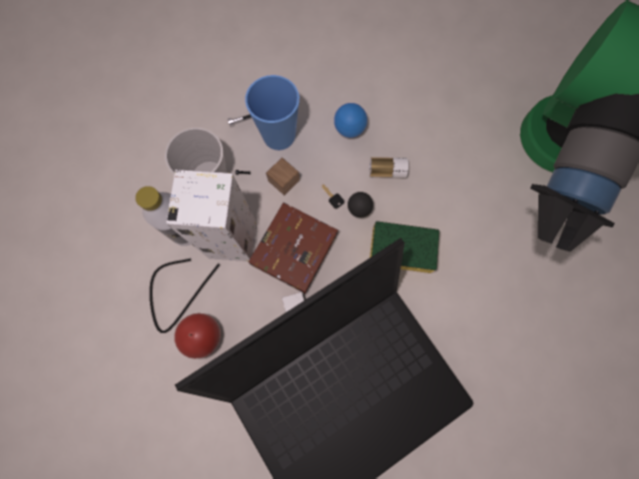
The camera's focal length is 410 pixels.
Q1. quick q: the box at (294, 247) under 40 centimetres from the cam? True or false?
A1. false

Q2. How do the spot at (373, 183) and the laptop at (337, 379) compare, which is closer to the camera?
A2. the laptop at (337, 379)

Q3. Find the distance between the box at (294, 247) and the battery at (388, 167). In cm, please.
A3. 20.5 centimetres

